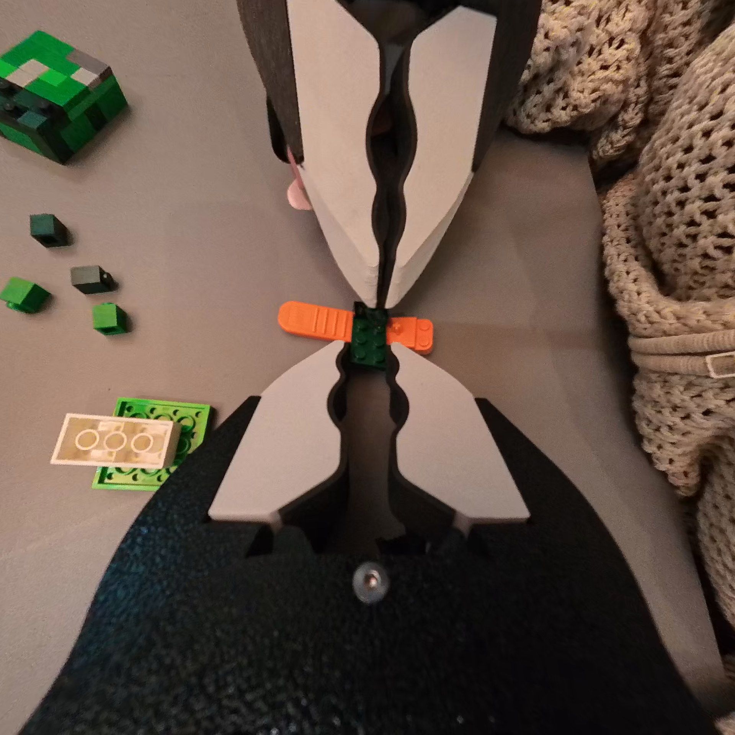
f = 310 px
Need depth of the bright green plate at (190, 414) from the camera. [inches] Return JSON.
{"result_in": 4.8}
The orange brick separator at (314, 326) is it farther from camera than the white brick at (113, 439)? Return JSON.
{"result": true}
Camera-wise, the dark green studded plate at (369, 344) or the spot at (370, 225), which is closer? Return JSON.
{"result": "spot at (370, 225)"}
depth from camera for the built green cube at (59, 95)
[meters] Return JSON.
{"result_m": 0.132}
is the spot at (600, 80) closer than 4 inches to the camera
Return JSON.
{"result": false}
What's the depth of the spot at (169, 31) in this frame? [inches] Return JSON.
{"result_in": 6.9}
